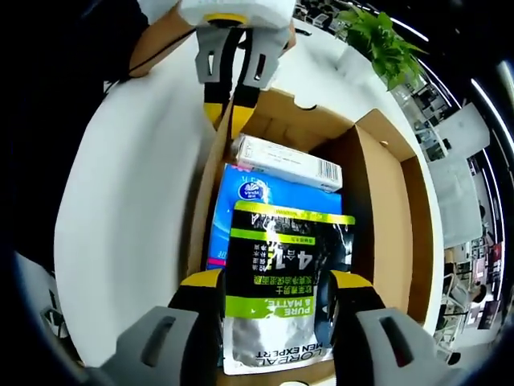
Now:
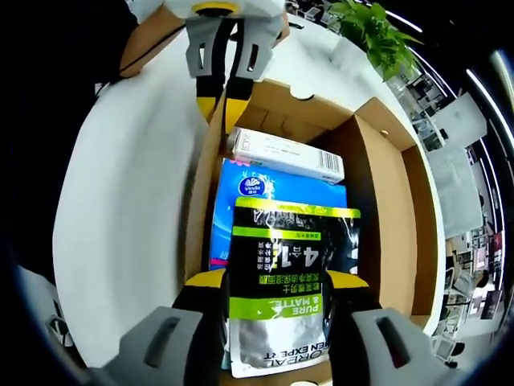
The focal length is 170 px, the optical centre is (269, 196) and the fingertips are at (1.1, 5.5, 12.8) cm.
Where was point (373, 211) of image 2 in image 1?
[369, 219]
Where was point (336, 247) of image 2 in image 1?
[329, 252]
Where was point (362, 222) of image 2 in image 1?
[357, 229]
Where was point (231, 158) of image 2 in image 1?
[233, 164]
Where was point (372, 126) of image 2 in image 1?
[372, 136]
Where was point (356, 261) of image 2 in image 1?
[349, 267]
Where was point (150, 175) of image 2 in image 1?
[156, 176]
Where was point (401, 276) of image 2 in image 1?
[396, 283]
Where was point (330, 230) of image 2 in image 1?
[325, 235]
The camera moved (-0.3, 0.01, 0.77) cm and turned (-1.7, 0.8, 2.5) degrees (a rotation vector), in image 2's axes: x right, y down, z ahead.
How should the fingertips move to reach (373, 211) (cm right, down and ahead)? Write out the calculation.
In image 1: (369, 219)
Lens distortion: too large to triangulate
Estimated depth ~ 14.3 cm
Right of the camera ~ 10.3 cm
Down from the camera ~ 1.5 cm
Offset = (right, down, depth) - fingertips = (10.3, 1.5, 14.3) - (1.1, 5.5, 12.8) = (9.2, -4.0, 1.5) cm
Would the fingertips close on that exact spot? no
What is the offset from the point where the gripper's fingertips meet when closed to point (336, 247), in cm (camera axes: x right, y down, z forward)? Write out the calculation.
In image 1: (329, 252)
Lens distortion: small
With the camera's turn undone = (329, 252) rotated by (1.7, -0.8, -2.5) degrees = (328, 244)
Shift in x = 328 - 336 = -8 px, too small to triangulate
Estimated depth ~ 13.7 cm
Right of the camera ~ 5.9 cm
Down from the camera ~ 4.5 cm
Offset = (right, down, depth) - fingertips = (5.9, 4.5, 13.7) - (1.1, 5.5, 12.8) = (4.8, -1.0, 0.9) cm
Would the fingertips close on that exact spot? maybe
